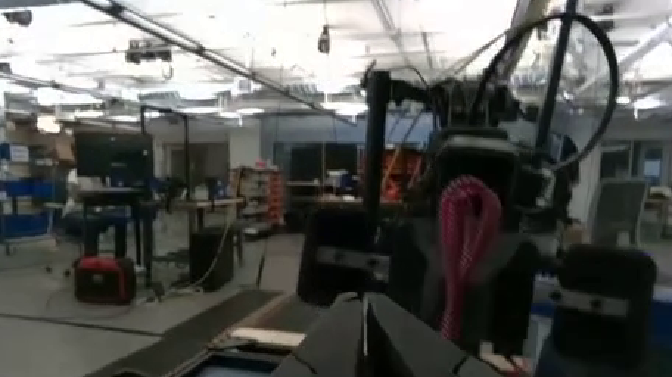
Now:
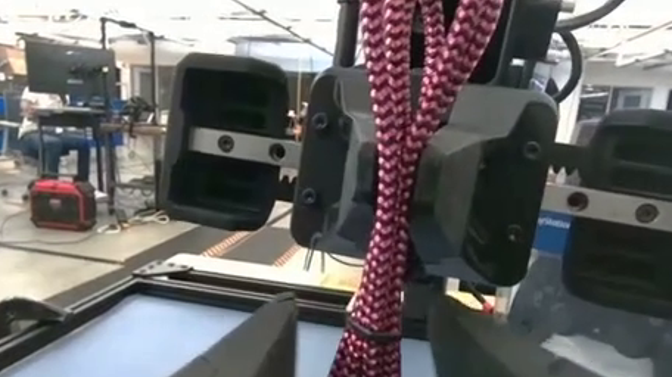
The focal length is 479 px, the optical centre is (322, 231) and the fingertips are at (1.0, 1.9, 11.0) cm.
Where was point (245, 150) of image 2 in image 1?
[351, 261]
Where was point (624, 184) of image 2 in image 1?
[583, 286]
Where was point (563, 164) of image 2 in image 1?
[548, 271]
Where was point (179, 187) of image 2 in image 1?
[307, 285]
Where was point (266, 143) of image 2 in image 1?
[365, 257]
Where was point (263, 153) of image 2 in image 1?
[363, 263]
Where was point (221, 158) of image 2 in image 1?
[335, 266]
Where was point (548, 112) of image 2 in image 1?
[532, 248]
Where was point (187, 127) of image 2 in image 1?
[314, 246]
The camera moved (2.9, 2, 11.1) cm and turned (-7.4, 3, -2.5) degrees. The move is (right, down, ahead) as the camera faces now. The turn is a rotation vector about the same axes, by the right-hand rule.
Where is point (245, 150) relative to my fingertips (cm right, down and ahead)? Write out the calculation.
Same point in image 1: (351, 261)
Lens distortion: small
Without the rotation = (351, 261) rotated by (7.4, -3, 2.5) degrees = (326, 200)
Parallax in x = 326 - 245 = 81 px
Pixels from centre = 326 - 322 = 4 px
Depth = (focal length * move right - pixels from centre * move ahead) / parallax = (479 * 2.9 - 4 * 11.1) / 81 = (1389.1 - 44.4) / 81 = 1344.7 / 81 = 16.6 cm
Right of the camera = (x - centre x) * depth / focal length = (245 - 322) * 16.6 / 479 = -2.7 cm
Down from the camera = (y - centre y) * depth / focal length = (150 - 231) * 16.6 / 479 = -2.8 cm
From the fingertips = (right, down, depth) - fingertips = (-2.7, -2.8, 16.6) - (1.0, 1.9, 11.0) = (-3.7, -4.7, 5.6) cm
Between the fingers? no
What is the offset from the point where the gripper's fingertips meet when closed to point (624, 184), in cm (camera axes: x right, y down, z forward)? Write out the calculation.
Same point in image 1: (583, 286)
Lens distortion: small
Without the rotation = (583, 286) rotated by (7.4, -3, 2.5) degrees = (548, 234)
Parallax in x = 548 - 624 = -76 px
Pixels from centre = 548 - 322 = 226 px
Depth = (focal length * move right - pixels from centre * move ahead) / parallax = (479 * 2.9 - 226 * 11.1) / (-76) = (1389.1 - 2508.6) / (-76) = -1119.5 / (-76) = 14.7 cm
Right of the camera = (x - centre x) * depth / focal length = (624 - 322) * 14.7 / 479 = 9.3 cm
Down from the camera = (y - centre y) * depth / focal length = (184 - 231) * 14.7 / 479 = -1.4 cm
From the fingertips = (right, down, depth) - fingertips = (9.3, -1.4, 14.7) - (1.0, 1.9, 11.0) = (8.3, -3.3, 3.7) cm
Between the fingers? no
